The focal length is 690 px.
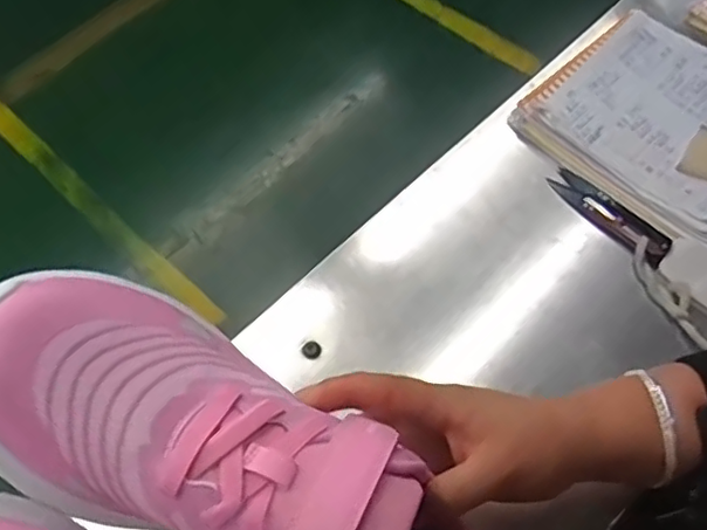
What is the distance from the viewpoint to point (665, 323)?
44.2 cm

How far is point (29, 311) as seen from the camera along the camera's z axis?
0.258 m

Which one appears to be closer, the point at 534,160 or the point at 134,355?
the point at 134,355

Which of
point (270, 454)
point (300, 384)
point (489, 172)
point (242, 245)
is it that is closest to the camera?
point (270, 454)

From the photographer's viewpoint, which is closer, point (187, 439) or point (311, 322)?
point (187, 439)

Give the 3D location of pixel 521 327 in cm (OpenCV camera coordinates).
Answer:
(11.3, 4.2, 45.5)

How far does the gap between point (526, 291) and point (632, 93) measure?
0.196 m

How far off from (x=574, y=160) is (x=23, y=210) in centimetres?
45.6

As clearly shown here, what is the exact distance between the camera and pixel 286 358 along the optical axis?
18.64 inches

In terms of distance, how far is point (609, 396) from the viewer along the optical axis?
33.3 centimetres

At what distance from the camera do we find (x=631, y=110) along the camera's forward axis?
52.8cm

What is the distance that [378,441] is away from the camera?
277mm

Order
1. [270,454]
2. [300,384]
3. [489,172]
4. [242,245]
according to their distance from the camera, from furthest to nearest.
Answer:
[242,245] → [489,172] → [300,384] → [270,454]

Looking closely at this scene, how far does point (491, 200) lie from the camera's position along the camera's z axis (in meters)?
0.514

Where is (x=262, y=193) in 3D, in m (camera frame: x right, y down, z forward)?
(-0.073, -0.056, 0.582)

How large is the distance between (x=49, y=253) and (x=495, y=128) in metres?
0.375

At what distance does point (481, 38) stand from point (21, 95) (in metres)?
0.425

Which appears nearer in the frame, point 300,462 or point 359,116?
point 300,462

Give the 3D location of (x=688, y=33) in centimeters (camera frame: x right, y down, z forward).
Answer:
(27.5, -18.8, 56.6)

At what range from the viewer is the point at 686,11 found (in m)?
0.586

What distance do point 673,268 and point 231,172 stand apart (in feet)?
1.351

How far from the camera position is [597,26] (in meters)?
0.597

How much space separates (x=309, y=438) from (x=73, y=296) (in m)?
0.104
